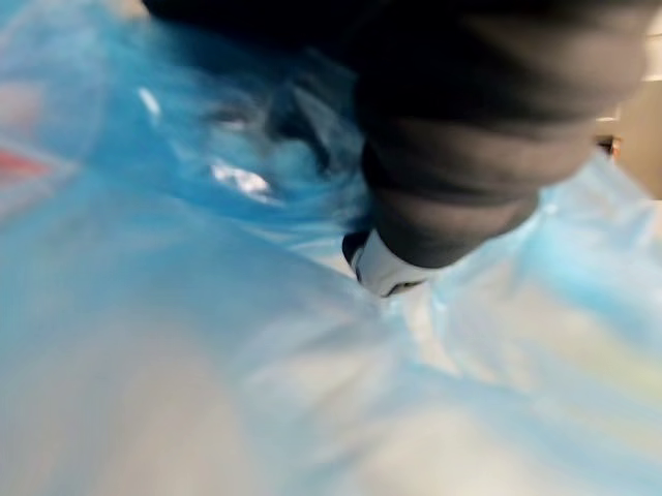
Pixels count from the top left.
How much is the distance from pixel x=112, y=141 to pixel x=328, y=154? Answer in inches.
3.4
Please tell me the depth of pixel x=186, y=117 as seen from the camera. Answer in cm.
11.6
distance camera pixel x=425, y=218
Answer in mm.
67
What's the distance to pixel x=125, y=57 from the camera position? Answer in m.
0.115
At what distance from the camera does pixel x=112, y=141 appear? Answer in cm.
12.1
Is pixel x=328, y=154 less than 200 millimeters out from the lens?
yep
